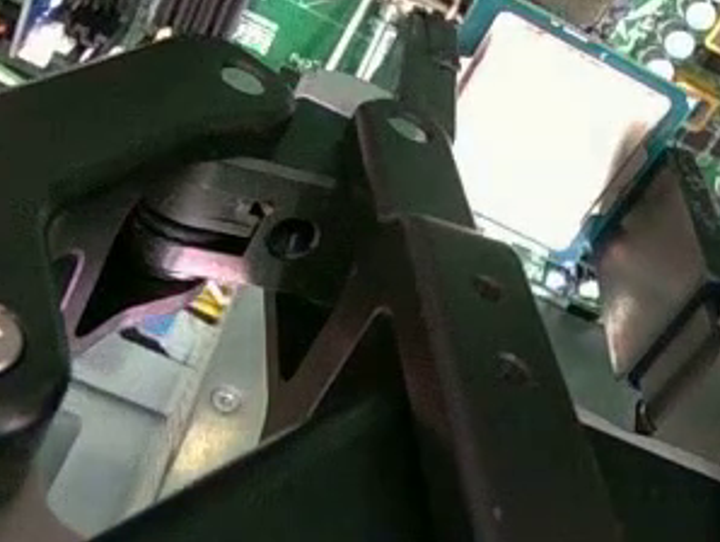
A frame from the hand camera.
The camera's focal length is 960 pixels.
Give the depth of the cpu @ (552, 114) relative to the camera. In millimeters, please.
Around 145 mm.
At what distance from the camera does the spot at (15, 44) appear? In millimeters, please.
Around 189 mm.
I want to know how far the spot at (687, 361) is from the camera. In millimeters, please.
Around 121 mm.
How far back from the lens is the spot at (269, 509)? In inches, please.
Around 2.7 in.
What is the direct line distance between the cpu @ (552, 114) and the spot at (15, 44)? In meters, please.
Around 0.107 m.
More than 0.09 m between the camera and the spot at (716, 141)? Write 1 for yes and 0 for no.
1
